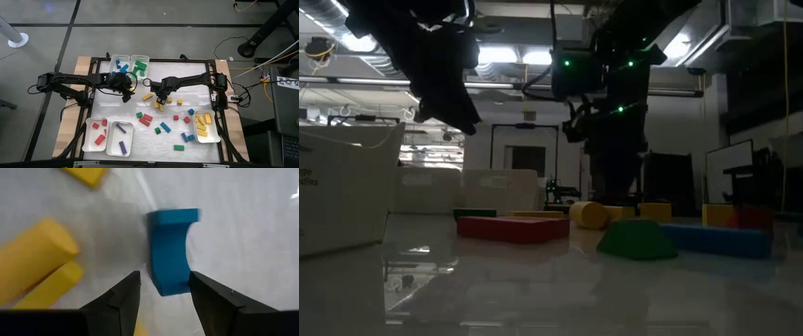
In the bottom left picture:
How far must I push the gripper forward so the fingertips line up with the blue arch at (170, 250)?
1.9cm
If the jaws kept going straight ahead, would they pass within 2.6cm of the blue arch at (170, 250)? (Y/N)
Y
